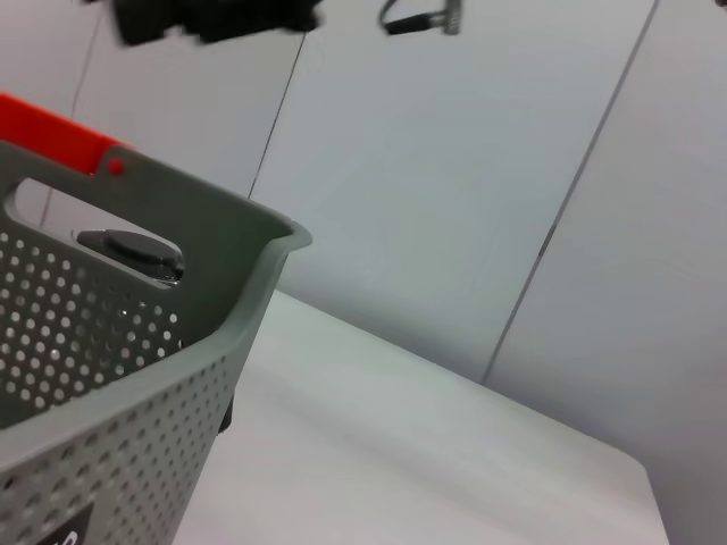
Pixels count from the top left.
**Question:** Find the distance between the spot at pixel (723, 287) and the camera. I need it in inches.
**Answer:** Approximately 32.4 in.

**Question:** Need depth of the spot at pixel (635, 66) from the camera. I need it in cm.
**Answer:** Approximately 81.6 cm.

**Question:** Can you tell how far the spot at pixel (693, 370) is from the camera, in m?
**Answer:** Approximately 0.843 m.

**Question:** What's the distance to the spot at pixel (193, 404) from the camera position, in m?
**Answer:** Approximately 0.271 m.

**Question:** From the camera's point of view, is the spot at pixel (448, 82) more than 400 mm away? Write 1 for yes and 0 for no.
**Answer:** 1

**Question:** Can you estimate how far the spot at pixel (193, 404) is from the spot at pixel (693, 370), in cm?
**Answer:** Approximately 74.4 cm.

